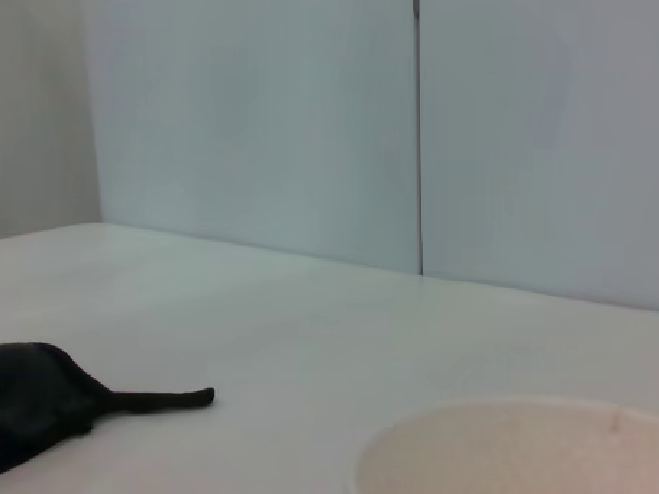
(1) Find the depth of the point at 297,474. [mm]
Solution: about 333mm
(2) please estimate depth for the point at 155,461
[mm]
Solution: about 347mm
(3) Estimate the distance from the camera to the point at 19,270. [mm]
Solution: about 659mm
(4) What is the true 3D distance from the point at 97,26 to the point at 297,474? [mm]
Solution: about 559mm
(5) Less than 1000mm between the lens and the point at 184,128? (yes/no)
Solution: yes
(6) How far away from the viewer does the point at 97,26 sit? [mm]
Solution: about 775mm
